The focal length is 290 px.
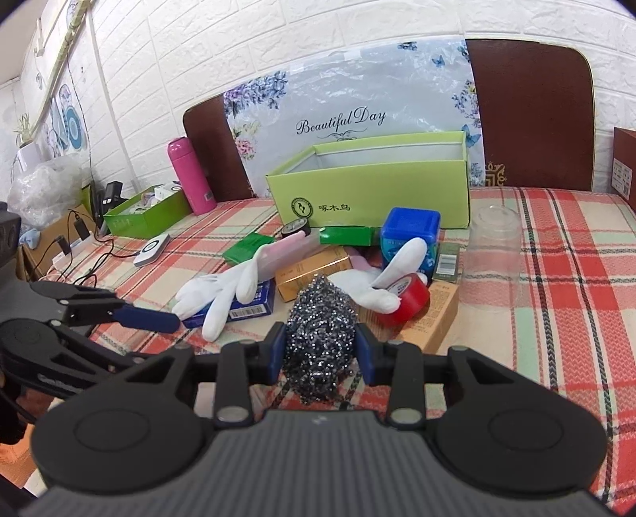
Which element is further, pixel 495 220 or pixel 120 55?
pixel 120 55

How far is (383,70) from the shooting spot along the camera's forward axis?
398 mm

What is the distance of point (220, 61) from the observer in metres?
0.518

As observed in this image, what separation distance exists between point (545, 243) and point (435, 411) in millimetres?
249

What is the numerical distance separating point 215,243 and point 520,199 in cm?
49.6

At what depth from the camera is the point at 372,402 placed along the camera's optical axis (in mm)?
192

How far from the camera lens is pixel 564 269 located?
0.761 feet

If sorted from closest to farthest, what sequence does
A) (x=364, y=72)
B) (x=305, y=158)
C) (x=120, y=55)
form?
(x=364, y=72) < (x=305, y=158) < (x=120, y=55)

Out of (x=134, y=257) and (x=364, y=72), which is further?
(x=134, y=257)

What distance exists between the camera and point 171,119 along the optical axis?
2.188ft

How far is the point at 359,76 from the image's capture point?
0.419 m

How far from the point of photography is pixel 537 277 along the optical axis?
0.786 ft

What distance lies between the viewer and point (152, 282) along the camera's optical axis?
17.10 inches

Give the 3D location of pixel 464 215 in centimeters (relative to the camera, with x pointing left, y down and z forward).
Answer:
(-17.5, -5.0, 32.4)

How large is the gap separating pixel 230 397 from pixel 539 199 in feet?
1.483

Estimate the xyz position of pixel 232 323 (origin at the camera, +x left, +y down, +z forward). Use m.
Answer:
(0.094, 0.072, 0.308)

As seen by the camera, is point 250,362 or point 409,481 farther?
point 250,362

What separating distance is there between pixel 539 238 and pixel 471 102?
0.776ft

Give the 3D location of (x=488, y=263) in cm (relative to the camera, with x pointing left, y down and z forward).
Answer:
(-14.2, 0.5, 21.7)

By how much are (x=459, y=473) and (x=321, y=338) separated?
9.1cm

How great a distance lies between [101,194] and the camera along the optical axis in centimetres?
101.2

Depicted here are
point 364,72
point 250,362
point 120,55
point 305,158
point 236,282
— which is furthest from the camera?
point 120,55

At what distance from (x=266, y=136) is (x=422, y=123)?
0.304 meters
